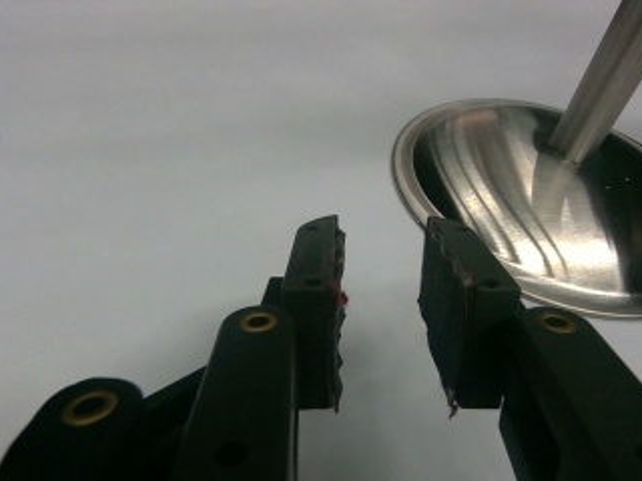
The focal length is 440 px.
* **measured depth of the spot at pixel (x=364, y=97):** 240 millimetres
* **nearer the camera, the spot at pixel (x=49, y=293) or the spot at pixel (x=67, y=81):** the spot at pixel (x=49, y=293)
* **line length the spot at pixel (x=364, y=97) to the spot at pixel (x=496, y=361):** 193 millimetres
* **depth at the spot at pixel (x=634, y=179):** 194 millimetres
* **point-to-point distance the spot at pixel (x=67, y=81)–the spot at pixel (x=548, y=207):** 242 millimetres
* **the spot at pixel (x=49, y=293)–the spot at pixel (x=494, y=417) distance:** 140 millimetres
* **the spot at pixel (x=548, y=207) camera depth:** 177 millimetres
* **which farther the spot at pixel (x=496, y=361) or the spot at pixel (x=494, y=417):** the spot at pixel (x=494, y=417)
